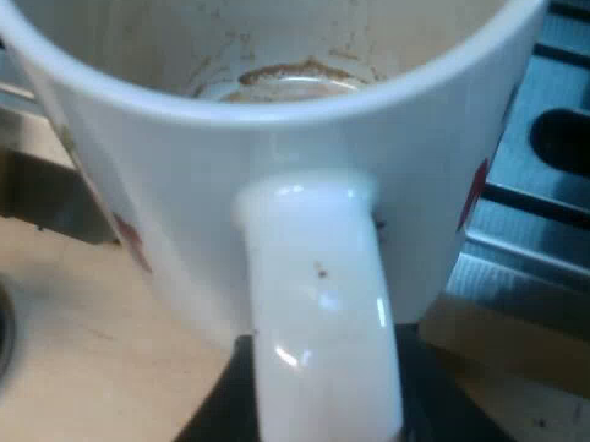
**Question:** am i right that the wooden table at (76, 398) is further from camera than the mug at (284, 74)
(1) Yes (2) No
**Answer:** (1) Yes

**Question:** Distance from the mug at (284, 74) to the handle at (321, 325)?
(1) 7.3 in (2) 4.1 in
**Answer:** (2) 4.1 in

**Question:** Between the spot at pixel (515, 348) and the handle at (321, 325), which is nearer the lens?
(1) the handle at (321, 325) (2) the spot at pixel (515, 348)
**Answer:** (1) the handle at (321, 325)

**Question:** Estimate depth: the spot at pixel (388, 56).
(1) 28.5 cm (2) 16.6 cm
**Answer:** (2) 16.6 cm

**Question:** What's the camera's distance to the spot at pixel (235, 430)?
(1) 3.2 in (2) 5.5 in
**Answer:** (1) 3.2 in

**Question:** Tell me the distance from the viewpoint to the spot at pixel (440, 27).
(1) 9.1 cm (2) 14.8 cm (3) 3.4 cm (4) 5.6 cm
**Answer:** (2) 14.8 cm

